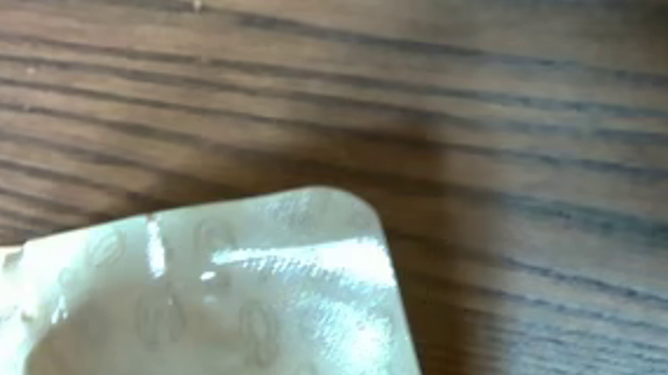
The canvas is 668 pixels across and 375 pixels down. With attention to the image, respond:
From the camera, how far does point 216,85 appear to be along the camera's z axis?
0.13m

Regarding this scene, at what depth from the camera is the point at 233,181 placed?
132 mm

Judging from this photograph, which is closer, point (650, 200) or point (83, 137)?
point (650, 200)

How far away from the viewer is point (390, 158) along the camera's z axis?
11.8cm

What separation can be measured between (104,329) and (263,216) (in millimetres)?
27

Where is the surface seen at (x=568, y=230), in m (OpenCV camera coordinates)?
(0.035, 0.006, 0.109)

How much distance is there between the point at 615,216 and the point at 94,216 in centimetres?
9.4

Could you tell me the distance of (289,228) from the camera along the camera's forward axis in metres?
0.10

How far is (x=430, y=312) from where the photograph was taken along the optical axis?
12.3 cm

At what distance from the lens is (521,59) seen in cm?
10.5

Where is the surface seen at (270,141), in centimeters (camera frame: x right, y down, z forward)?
(-1.0, -0.8, 12.6)

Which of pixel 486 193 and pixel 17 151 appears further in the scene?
pixel 17 151

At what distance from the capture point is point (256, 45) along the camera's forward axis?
0.12 metres

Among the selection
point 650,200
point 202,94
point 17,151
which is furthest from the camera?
point 17,151

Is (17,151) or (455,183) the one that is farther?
(17,151)

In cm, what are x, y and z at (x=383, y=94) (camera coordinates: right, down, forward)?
(0.8, -1.4, 11.5)

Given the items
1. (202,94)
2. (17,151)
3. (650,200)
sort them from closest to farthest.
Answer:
(650,200) < (202,94) < (17,151)

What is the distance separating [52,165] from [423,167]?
73 mm

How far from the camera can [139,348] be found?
0.10 m

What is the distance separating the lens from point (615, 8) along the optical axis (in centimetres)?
9.7

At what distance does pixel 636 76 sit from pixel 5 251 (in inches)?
4.90

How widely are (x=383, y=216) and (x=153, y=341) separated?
0.04m

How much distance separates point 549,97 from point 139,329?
6.4 cm
